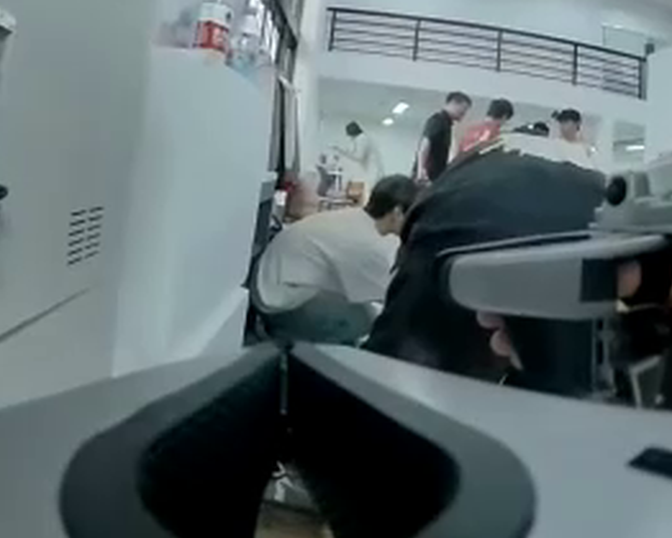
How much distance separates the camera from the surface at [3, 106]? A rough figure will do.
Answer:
227mm or so.
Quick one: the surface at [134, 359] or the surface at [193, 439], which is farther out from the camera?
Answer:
The surface at [134, 359] is further.
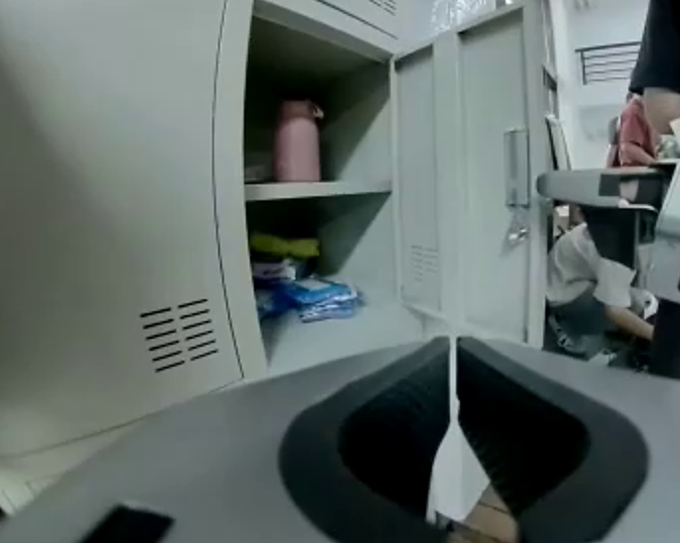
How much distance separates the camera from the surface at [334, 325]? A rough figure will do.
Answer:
479mm or so.
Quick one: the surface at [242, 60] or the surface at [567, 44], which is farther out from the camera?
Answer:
The surface at [567, 44] is further.
